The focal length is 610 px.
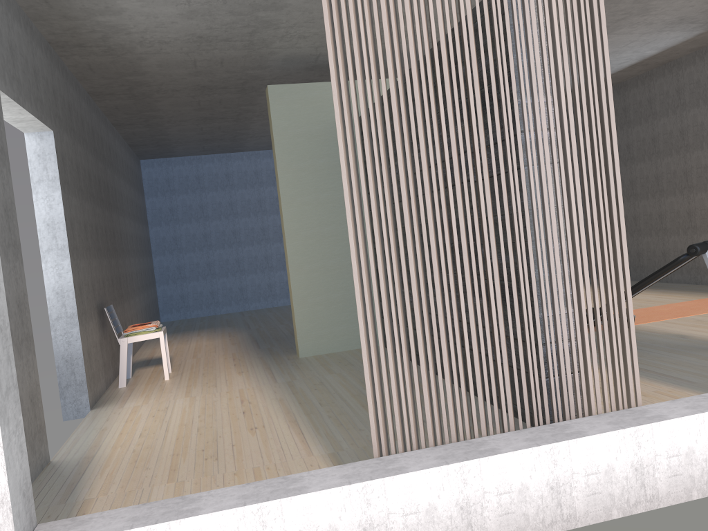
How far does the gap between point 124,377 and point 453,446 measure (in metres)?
3.85

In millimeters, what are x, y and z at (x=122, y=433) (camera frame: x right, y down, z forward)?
(-1442, 1042, 3812)

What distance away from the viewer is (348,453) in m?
2.99

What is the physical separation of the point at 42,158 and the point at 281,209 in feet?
6.61

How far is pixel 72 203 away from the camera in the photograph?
476cm

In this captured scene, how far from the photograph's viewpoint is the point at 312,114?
5.67 meters

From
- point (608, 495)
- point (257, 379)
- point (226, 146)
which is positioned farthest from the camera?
point (226, 146)

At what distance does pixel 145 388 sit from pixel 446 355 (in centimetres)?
360

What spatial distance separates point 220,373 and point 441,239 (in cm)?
366

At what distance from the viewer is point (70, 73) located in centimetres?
534

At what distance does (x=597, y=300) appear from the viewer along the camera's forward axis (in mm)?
2367

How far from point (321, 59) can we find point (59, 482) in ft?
14.1

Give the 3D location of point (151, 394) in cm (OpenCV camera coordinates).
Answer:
(-159, 102, 483)

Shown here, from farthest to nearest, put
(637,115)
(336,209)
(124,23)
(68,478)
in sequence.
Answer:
(637,115) → (336,209) → (124,23) → (68,478)

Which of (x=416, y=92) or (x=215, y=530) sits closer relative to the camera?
(x=215, y=530)

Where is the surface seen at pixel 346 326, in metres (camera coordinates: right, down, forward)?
(-0.07, 0.58, 5.78)

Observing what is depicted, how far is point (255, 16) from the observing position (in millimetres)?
4563

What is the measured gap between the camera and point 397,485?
1.98m

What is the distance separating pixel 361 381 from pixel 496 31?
9.31 ft

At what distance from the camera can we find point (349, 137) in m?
2.14

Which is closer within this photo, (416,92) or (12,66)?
(416,92)

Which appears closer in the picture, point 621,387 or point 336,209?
point 621,387

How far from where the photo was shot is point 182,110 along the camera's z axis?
7.24m
